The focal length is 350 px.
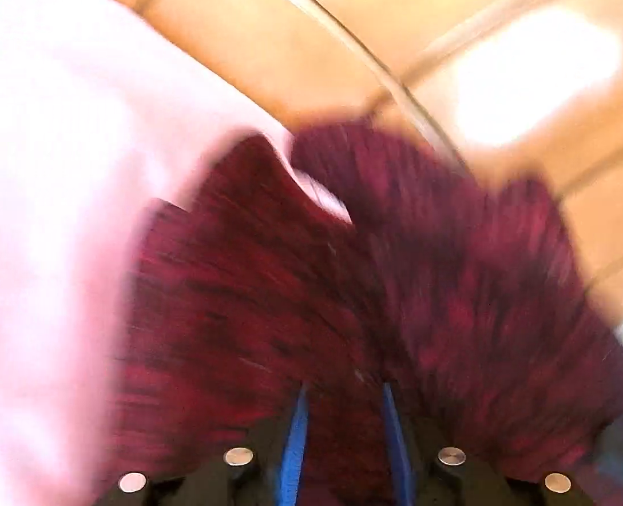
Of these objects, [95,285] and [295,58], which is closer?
[95,285]

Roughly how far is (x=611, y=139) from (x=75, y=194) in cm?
79.9

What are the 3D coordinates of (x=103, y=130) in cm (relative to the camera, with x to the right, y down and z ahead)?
(-15.0, -9.1, 21.0)

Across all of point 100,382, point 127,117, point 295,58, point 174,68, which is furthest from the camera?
point 295,58

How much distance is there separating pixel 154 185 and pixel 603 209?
0.85 meters

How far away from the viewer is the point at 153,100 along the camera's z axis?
0.27m

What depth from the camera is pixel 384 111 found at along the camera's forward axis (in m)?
0.52

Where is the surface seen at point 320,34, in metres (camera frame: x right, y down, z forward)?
(0.005, -0.317, 0.436)

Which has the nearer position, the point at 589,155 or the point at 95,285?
the point at 95,285

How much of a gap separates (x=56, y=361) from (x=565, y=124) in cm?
73.6

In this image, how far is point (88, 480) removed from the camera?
0.10 metres

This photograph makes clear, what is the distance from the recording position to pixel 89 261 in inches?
6.14

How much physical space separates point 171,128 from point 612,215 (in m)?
0.87

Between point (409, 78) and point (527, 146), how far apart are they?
25.8 cm

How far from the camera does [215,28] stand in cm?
41.6

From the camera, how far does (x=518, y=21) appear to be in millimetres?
383

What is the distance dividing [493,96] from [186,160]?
488mm

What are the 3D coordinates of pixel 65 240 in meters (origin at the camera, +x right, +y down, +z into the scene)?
(-0.128, -0.011, 0.151)

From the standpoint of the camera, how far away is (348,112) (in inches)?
20.50

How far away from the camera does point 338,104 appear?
1.674ft

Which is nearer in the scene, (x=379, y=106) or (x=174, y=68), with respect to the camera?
(x=174, y=68)

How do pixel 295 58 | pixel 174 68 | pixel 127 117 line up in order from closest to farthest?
pixel 127 117, pixel 174 68, pixel 295 58

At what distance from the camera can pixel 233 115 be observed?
14.72 inches
